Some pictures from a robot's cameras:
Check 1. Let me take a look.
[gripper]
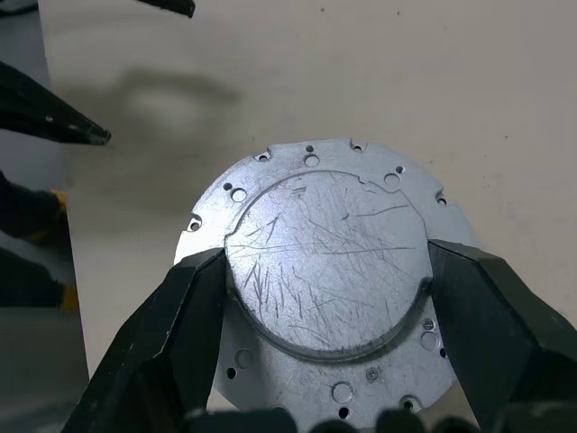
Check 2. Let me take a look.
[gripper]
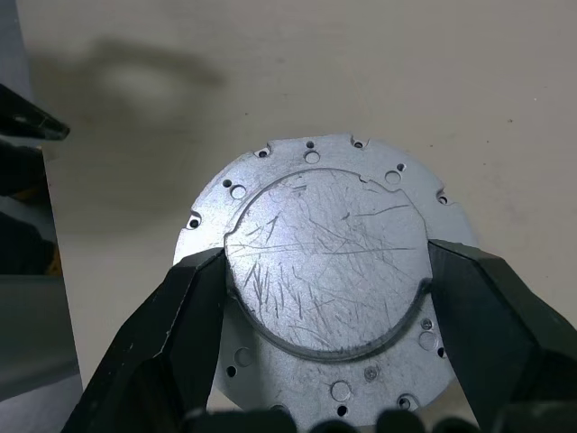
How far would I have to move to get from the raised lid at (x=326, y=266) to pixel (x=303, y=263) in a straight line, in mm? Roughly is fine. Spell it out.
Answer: six millimetres
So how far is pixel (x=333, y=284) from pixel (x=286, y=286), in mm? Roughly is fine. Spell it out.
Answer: twelve millimetres
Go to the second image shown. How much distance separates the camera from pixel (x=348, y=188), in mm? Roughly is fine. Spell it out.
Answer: one hundred two millimetres
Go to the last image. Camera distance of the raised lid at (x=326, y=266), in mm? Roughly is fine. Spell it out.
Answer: ninety-six millimetres
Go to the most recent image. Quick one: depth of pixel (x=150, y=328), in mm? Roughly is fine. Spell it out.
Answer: sixty-four millimetres
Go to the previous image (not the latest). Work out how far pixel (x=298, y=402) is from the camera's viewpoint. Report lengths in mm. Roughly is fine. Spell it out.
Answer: eighty-six millimetres
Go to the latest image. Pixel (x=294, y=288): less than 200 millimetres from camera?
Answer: yes
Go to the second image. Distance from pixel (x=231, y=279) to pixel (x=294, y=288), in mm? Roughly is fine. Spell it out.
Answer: eighteen millimetres
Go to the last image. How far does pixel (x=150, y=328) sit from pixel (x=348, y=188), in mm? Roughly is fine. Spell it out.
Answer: sixty-four millimetres
